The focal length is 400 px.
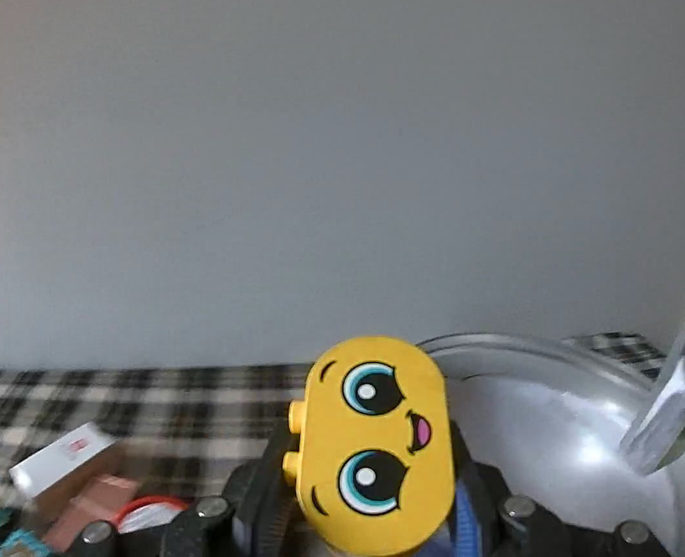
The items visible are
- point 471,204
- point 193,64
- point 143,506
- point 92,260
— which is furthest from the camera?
point 471,204

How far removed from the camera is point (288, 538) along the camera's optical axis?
202 millimetres

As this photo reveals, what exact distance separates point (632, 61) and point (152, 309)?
0.644 meters

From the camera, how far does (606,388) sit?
301mm

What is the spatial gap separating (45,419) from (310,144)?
13.93 inches

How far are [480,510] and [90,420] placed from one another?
340mm

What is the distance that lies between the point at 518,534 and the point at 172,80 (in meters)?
0.386

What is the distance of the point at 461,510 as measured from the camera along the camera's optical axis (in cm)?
7.8

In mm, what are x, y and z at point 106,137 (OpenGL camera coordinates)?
(-219, 138, -307)

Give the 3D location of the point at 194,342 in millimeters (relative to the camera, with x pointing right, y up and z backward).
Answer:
(-151, -62, -379)

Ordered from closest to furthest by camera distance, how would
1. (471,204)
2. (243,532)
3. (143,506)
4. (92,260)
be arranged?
(243,532) < (143,506) < (92,260) < (471,204)

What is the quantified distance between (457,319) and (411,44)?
298 mm

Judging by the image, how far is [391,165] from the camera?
365 mm

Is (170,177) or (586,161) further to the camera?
(586,161)

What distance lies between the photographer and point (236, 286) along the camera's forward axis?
1.226 feet

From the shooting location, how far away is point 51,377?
0.336 metres

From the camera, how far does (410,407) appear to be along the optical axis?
0.331 ft

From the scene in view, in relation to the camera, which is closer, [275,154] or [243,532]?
[243,532]

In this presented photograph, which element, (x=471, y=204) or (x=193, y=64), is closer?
(x=193, y=64)

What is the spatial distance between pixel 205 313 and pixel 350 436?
0.312 metres

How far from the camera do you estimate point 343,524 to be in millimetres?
79

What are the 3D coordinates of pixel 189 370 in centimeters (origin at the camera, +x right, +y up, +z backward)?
(-15.8, -9.0, -37.8)

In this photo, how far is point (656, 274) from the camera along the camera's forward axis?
48.3cm
